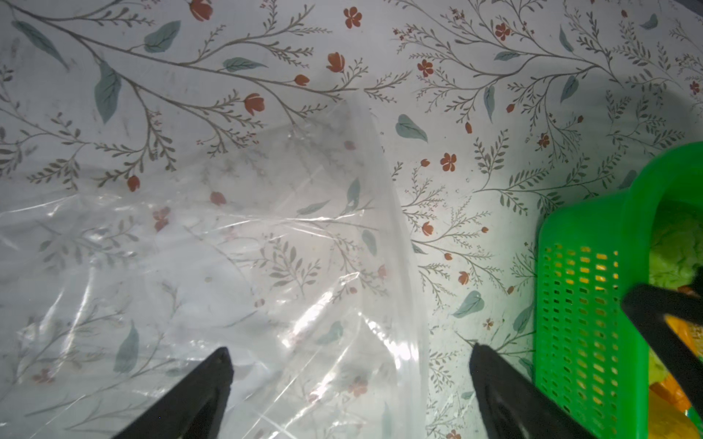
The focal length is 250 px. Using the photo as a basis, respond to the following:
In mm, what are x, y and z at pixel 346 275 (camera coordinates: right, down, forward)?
(-4, 44, 207)

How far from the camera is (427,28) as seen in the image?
0.22 meters

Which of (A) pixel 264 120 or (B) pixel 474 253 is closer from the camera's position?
(A) pixel 264 120

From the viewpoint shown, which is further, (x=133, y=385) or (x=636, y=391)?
(x=133, y=385)

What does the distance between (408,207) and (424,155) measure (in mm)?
46

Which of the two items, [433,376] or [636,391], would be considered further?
[433,376]

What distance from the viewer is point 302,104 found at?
20.0 cm

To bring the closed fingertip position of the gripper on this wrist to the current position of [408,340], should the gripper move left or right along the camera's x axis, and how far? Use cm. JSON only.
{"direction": "right", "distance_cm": 5.1}

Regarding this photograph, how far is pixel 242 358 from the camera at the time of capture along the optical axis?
0.628 ft

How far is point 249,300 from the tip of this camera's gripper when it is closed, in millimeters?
127

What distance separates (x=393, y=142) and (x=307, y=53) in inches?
3.85

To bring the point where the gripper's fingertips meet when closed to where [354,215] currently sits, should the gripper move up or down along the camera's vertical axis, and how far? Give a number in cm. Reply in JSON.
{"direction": "up", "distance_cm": 5.4}

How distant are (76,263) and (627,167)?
50.5 centimetres

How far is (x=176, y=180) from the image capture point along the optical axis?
18.3 cm

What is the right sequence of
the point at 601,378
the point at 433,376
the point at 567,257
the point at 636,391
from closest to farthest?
the point at 636,391 < the point at 601,378 < the point at 567,257 < the point at 433,376

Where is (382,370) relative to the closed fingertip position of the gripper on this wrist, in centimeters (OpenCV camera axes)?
(2.7, 7.2, 11.9)

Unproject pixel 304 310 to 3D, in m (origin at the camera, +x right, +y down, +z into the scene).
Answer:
(-0.038, 0.070, 0.201)

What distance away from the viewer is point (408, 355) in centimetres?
21.8

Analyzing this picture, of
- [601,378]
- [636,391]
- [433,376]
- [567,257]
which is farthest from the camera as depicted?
[433,376]

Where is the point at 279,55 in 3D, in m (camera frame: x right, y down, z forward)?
(-0.058, -0.122, 0.197)

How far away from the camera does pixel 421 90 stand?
0.722 ft

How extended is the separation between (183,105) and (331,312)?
0.19 meters

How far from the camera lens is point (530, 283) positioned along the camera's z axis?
24.2 centimetres

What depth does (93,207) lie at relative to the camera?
0.17 metres

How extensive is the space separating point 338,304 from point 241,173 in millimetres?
125

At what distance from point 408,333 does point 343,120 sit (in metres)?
0.18

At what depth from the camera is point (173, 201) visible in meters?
0.18
